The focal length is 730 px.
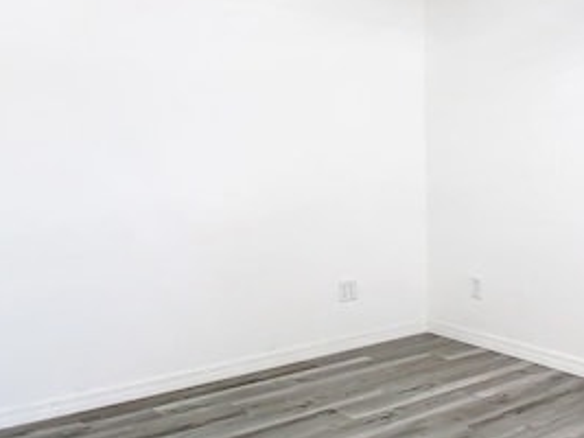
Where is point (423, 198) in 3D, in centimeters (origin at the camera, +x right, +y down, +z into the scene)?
(87, -14, 480)

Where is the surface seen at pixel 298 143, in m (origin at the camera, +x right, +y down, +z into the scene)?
(0.05, -0.44, 4.28)

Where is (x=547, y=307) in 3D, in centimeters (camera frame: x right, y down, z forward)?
(143, 49, 401)

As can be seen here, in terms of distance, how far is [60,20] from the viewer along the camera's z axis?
11.7 feet

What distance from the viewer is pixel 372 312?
183 inches

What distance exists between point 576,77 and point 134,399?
110 inches

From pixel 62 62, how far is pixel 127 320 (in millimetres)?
1287

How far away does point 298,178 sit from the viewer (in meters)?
4.30

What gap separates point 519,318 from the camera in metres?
4.20

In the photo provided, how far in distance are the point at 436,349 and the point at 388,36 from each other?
198cm

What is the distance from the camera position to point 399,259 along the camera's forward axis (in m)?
4.74

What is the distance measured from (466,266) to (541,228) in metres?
0.65

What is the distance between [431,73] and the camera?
4680 millimetres

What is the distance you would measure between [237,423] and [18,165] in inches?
60.1

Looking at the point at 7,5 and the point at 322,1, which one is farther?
the point at 322,1

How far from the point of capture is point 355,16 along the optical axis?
443 centimetres

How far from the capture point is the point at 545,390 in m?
3.65

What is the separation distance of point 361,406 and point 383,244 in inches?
51.5

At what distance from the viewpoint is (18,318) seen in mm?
3589

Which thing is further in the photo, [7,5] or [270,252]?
[270,252]

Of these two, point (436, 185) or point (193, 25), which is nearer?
point (193, 25)
